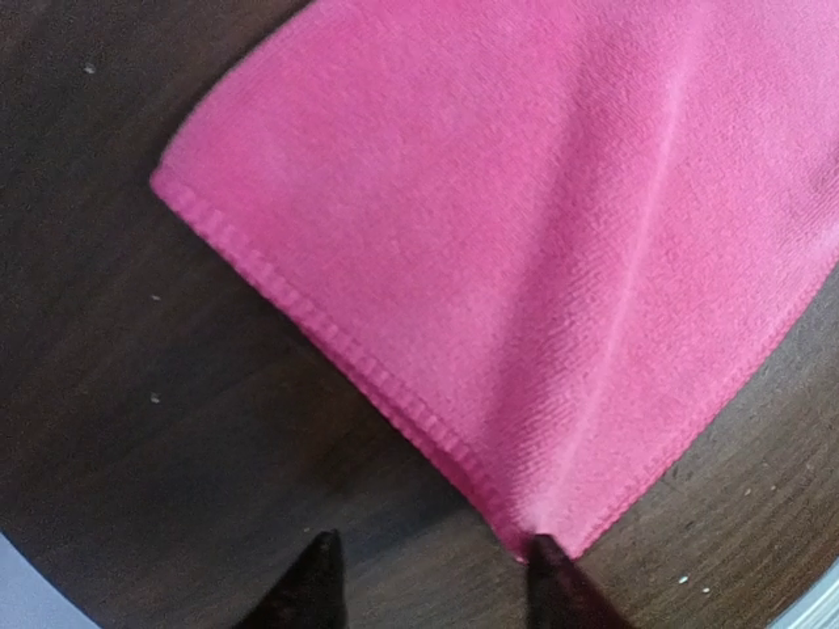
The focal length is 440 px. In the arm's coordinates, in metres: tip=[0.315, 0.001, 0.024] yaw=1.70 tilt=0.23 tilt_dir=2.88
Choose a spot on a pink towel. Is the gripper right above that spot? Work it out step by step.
Pink towel: at (546, 216)
Where the gripper would land: (429, 508)
Gap right in the picture: about 0.025 m
Gap up in the picture: about 0.075 m
Picture right, in the arm's axes = (cos(yaw), sin(yaw)) = (cos(1.70), sin(1.70)) = (-0.129, 0.992)
Picture up, in the arm's axes = (-sin(yaw), cos(yaw)) = (-0.992, -0.129)
Move = gap right * picture right + gap up * picture up = 0.025 * (-0.129, 0.992) + 0.075 * (-0.992, -0.129) = (-0.078, 0.015) m
New position = tip + move = (0.315, 0.001) + (-0.078, 0.015) = (0.237, 0.016) m
Length of the move = sqrt((-0.078)^2 + 0.015^2) = 0.079 m
Lined up (within 0.02 m)? 0.079 >= 0.02, so no
